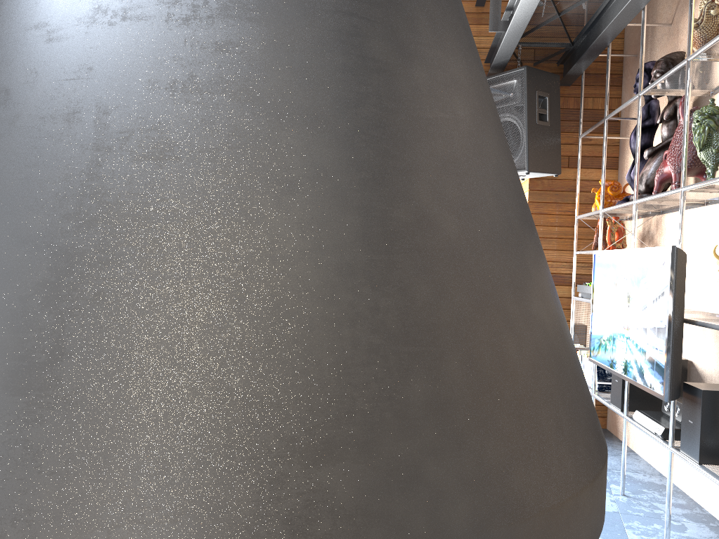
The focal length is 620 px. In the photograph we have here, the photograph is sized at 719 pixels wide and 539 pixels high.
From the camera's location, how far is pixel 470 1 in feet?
15.5

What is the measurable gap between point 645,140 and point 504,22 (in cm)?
110

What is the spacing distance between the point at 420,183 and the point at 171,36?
30cm

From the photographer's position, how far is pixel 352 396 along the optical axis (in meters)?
0.56

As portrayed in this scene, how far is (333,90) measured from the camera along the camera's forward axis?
655mm

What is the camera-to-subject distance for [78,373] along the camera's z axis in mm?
524

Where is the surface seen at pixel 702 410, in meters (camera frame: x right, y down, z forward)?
(1.38, 0.57, 2.50)

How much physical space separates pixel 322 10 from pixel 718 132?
238 cm

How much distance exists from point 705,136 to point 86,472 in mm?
2694

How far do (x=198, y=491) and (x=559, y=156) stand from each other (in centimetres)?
422

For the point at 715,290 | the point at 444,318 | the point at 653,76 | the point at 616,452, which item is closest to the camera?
the point at 444,318

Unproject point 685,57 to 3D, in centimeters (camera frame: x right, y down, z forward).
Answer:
(162, -105, 310)

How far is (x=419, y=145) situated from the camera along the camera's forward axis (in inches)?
27.2

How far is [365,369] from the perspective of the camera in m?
0.57

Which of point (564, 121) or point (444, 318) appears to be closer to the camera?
point (444, 318)

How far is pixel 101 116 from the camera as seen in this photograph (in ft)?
1.99

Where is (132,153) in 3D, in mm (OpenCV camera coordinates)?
(-216, -109, 591)

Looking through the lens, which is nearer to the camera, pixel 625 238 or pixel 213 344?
pixel 213 344

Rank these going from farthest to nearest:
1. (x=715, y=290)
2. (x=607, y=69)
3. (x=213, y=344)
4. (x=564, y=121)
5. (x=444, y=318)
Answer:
(x=564, y=121) → (x=607, y=69) → (x=715, y=290) → (x=444, y=318) → (x=213, y=344)

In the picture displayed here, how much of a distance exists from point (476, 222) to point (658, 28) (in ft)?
13.3

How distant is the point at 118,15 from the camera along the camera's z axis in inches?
25.5

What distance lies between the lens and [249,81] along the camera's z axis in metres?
0.63

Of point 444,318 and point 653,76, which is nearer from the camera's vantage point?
point 444,318
